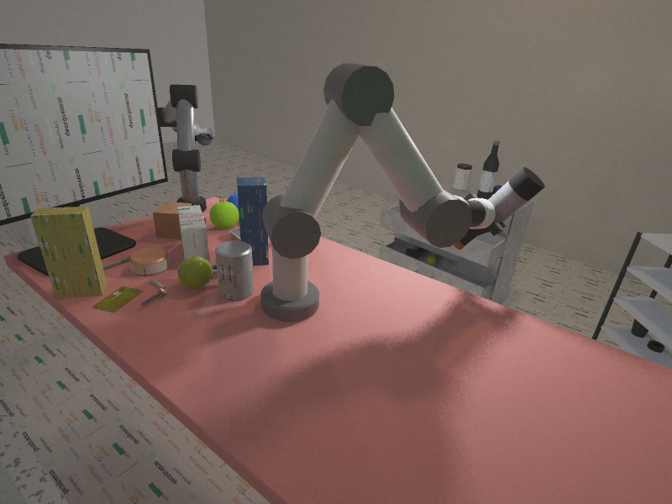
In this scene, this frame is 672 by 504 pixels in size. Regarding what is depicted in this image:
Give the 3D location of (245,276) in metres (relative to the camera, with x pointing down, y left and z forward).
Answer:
(0.052, 0.189, 0.834)

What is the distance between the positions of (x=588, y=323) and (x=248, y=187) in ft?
7.241

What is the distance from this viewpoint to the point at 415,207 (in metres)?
0.714

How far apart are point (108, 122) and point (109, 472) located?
1.145 metres

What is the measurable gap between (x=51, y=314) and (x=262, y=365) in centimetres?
196.5

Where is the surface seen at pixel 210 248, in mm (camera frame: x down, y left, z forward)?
(-10, 334, 1062)

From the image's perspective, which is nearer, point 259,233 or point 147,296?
point 147,296

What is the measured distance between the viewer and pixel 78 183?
957 mm

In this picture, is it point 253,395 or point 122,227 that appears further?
point 122,227

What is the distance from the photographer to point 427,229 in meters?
0.691

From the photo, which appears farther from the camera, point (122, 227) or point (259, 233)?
point (122, 227)

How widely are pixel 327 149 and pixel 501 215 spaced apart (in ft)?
1.423

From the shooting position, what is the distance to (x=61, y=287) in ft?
2.669

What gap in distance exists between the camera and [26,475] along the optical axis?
1.124 ft

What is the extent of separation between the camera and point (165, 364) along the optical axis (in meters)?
0.673

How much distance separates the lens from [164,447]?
1.443 metres

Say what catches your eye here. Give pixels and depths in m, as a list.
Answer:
- box [168,220]: 1.075 m
- can [234,270]: 0.814 m
- bottle [508,201]: 0.854 m

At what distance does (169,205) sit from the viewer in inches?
44.01
